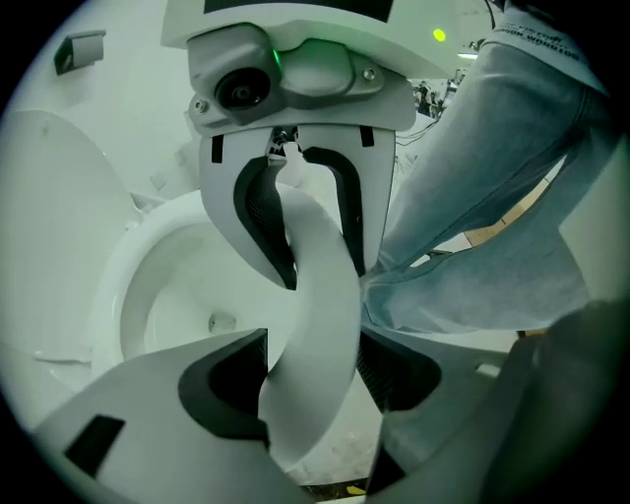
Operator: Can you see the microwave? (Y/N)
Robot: N
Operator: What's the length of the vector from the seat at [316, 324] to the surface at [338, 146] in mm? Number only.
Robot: 96
